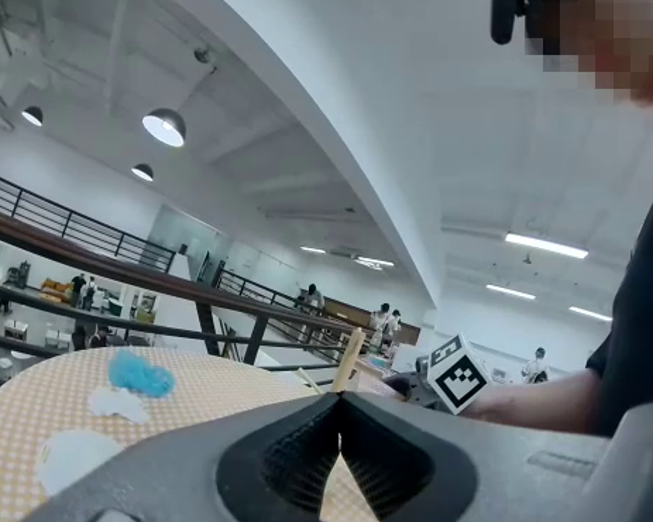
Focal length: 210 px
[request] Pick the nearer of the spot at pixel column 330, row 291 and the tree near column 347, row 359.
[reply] tree near column 347, row 359
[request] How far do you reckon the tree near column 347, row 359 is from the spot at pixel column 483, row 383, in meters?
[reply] 0.19
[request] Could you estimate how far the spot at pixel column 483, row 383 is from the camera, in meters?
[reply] 0.20
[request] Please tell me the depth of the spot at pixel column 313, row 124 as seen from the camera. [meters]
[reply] 1.30
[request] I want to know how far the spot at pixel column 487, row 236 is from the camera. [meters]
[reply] 3.59
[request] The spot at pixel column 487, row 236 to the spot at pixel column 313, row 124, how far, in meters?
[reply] 3.97
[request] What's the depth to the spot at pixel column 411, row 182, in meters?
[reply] 2.42
